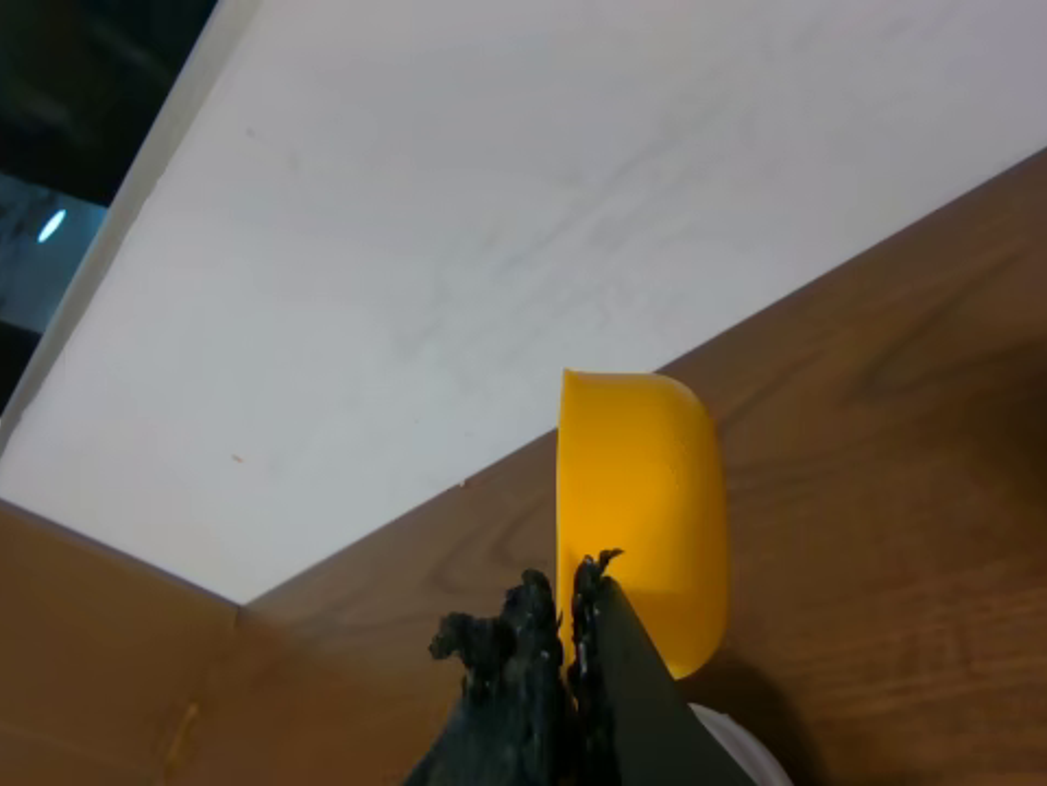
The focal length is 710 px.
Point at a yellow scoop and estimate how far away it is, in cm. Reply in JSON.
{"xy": [642, 498], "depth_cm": 11.7}
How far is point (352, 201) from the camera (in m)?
0.47
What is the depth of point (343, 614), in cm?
72.1
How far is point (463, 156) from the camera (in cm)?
43.6
